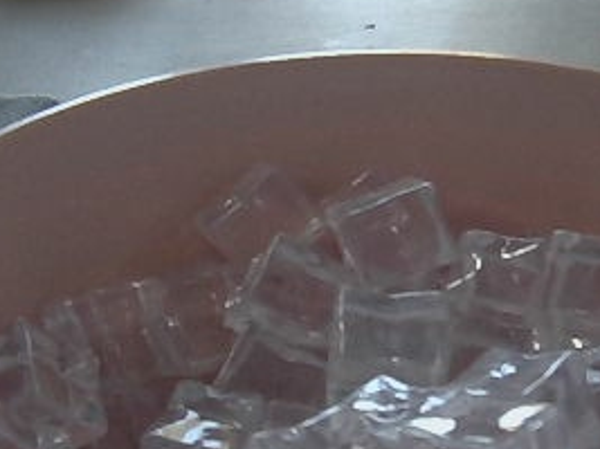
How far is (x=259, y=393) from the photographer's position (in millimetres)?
229

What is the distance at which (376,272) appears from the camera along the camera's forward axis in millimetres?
249

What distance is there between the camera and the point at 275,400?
22.8cm

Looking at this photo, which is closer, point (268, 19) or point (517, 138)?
point (517, 138)

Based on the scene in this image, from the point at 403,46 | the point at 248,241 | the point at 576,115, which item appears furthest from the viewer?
the point at 403,46

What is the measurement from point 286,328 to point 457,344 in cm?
3.9

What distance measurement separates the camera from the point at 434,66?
0.262m

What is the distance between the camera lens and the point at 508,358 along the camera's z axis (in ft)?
0.692

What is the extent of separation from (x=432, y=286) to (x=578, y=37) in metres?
0.344

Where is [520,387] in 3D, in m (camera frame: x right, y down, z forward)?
(0.041, 0.031, 0.193)

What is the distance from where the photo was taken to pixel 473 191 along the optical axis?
0.873 feet

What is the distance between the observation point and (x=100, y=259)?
0.255 m

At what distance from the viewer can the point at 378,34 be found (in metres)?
0.569

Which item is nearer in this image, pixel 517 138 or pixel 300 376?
pixel 300 376

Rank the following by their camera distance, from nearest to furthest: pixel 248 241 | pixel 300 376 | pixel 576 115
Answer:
1. pixel 300 376
2. pixel 576 115
3. pixel 248 241

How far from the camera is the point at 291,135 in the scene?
273 mm

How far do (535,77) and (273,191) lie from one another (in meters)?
0.071

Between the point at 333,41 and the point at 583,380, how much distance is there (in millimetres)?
387

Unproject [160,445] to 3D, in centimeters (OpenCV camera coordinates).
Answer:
(-2.9, 4.6, 21.7)

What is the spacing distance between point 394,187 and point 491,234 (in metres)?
0.028

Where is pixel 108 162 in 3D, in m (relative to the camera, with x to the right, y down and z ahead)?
(-0.045, -0.014, 0.254)

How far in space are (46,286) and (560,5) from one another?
17.01 inches
